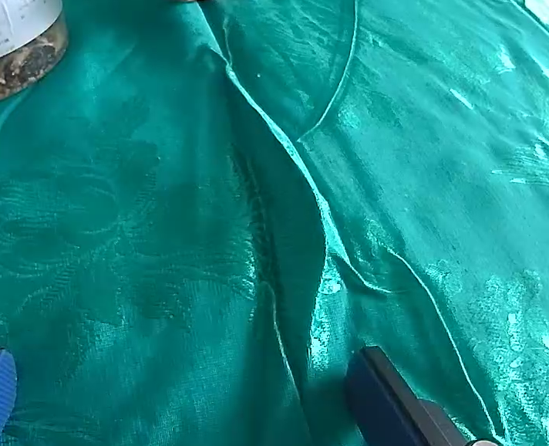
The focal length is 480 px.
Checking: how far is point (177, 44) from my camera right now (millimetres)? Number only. 207
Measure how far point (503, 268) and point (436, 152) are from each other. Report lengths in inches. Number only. 2.2
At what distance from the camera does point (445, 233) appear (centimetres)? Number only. 15.8
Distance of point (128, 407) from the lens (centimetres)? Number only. 10.7
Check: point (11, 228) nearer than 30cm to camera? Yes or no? Yes.
